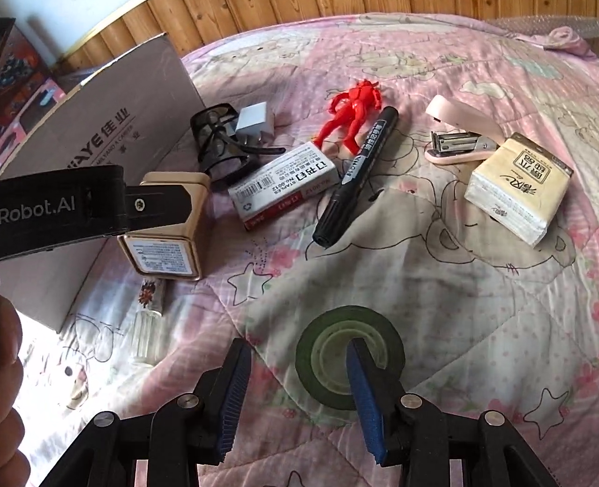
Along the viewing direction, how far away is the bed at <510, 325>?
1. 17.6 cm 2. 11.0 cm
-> 2. 11.0 cm
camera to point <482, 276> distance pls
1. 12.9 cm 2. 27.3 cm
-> 1. 12.9 cm
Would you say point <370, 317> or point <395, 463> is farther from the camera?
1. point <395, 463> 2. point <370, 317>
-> 2. point <370, 317>
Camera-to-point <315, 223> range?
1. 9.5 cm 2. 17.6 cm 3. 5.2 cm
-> 2. 17.6 cm
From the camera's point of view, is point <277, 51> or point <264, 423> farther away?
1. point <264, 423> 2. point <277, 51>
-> 2. point <277, 51>
